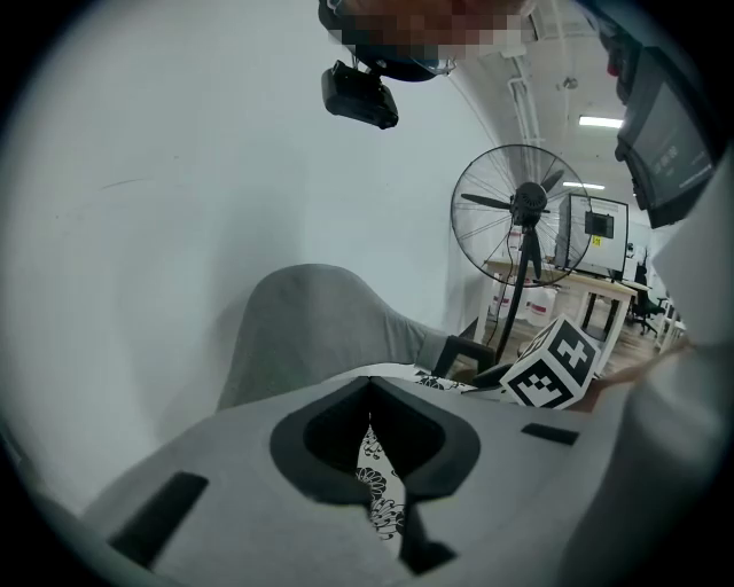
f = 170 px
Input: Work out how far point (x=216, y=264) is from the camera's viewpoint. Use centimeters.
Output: 28.3 cm
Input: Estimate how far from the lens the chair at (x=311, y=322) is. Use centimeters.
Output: 35.8 cm
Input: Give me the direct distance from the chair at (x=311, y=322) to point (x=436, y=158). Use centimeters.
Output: 90.8 cm
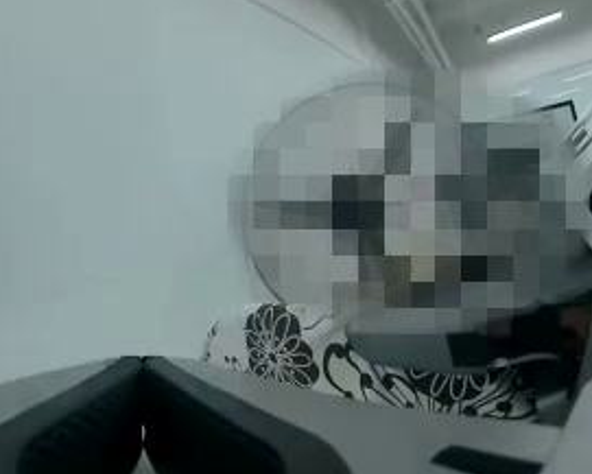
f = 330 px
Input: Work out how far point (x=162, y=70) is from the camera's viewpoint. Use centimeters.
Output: 89.0 cm
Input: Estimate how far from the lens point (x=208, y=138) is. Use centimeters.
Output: 104.3 cm
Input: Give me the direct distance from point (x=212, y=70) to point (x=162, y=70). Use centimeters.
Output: 24.8 cm
